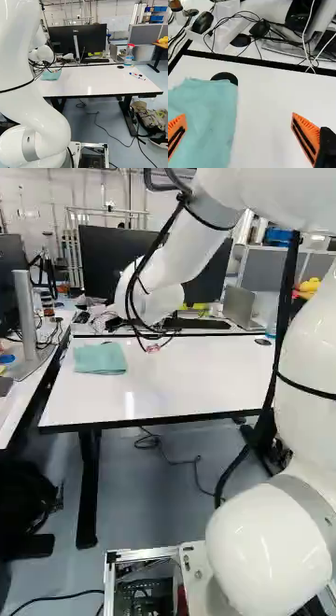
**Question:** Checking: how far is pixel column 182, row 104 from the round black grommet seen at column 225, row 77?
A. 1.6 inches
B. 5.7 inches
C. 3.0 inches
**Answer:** B

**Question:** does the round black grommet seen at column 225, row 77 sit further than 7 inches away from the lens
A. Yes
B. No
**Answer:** A

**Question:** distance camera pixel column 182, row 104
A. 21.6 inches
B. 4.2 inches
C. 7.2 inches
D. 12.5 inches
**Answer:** D

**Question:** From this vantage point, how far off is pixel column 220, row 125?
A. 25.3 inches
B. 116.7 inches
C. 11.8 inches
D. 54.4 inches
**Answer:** C

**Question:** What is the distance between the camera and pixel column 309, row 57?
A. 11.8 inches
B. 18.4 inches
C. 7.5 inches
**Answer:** B

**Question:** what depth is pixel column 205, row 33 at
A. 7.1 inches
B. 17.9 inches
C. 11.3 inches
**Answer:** B

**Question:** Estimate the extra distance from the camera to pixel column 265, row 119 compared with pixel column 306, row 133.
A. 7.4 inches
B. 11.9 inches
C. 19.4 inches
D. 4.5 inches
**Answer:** A

